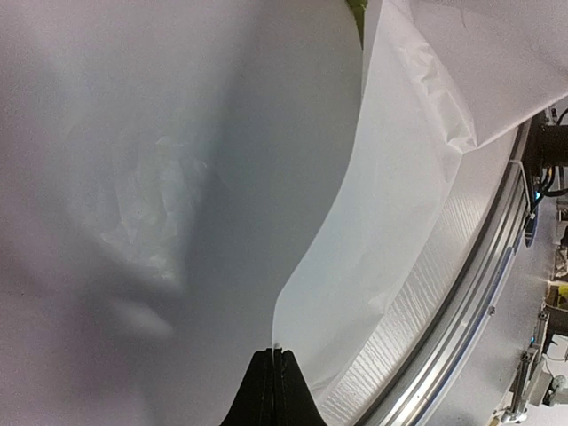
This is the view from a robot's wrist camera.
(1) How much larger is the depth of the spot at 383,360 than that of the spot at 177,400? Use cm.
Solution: 7.4 cm
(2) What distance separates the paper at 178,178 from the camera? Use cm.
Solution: 11.1 cm
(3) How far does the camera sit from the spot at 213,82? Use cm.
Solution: 11.5 cm
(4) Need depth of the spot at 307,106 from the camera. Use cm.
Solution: 13.8 cm
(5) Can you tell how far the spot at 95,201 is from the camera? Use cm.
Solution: 9.6 cm
